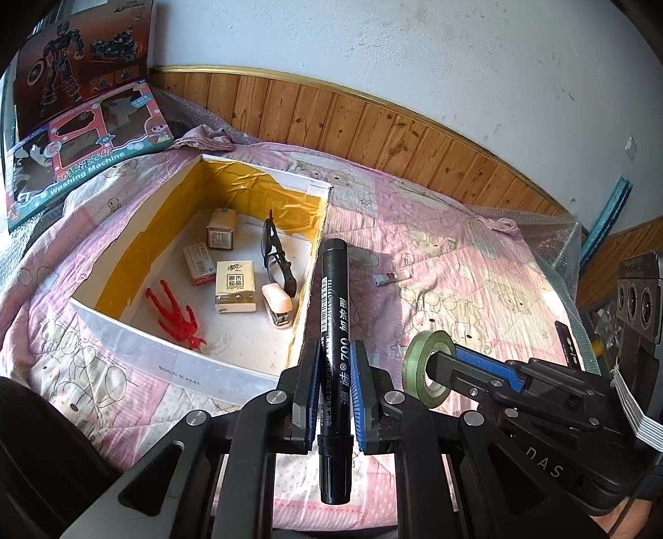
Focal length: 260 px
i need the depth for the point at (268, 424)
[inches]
about 2.6 in

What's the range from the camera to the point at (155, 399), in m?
about 0.217 m

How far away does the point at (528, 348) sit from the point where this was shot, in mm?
about 442 mm

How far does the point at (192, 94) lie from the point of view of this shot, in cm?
about 57.7 cm

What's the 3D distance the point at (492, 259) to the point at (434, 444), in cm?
about 73.4 cm

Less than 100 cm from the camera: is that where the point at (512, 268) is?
yes

